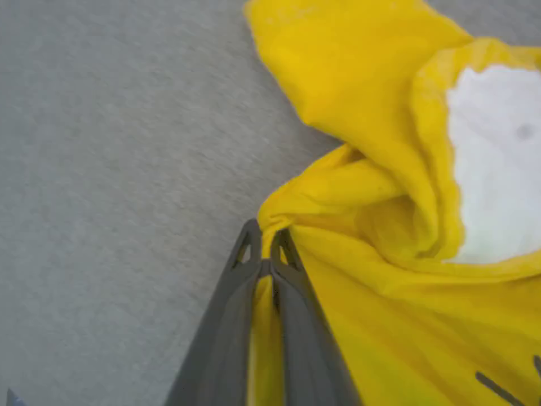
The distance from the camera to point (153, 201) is 12 centimeters.
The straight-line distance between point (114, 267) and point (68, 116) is 7 centimeters.
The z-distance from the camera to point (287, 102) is 11 centimeters.
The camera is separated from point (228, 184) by 11 centimeters.
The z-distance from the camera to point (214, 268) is 11 centimeters.
